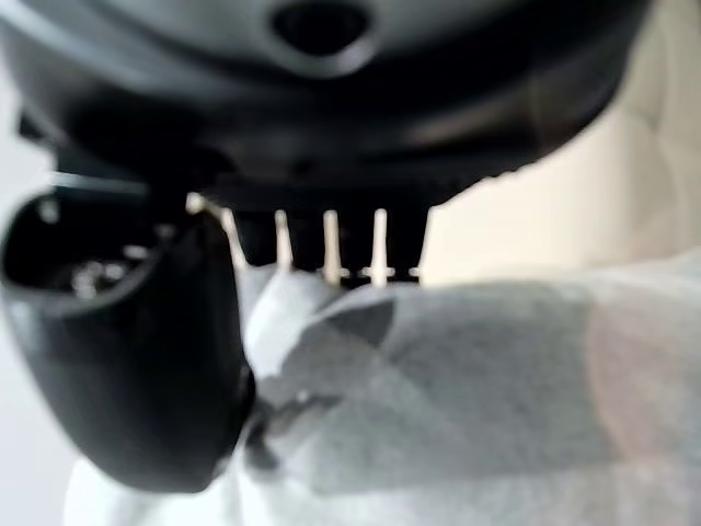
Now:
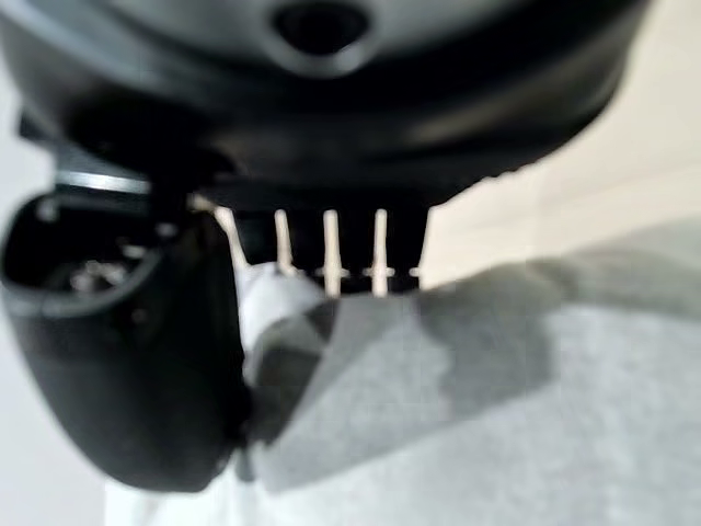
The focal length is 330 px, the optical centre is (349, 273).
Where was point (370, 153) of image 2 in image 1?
on the gripper
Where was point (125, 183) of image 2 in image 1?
moved
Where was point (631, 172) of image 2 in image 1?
[477, 267]
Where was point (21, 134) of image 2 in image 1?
on the gripper
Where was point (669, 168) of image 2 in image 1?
[492, 269]
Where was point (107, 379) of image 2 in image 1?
on the gripper
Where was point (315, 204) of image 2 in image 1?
on the gripper
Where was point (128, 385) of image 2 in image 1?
on the gripper
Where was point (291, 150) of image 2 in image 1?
on the gripper
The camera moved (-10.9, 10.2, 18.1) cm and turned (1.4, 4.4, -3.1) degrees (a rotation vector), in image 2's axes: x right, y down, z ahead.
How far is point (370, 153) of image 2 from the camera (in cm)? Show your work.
Same point in image 1: it moves with the camera, so can't triangulate
Estimated depth ≈ 6.2 cm
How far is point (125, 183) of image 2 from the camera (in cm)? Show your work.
Same point in image 1: it moved, so can't triangulate
Estimated depth ≈ 6.2 cm
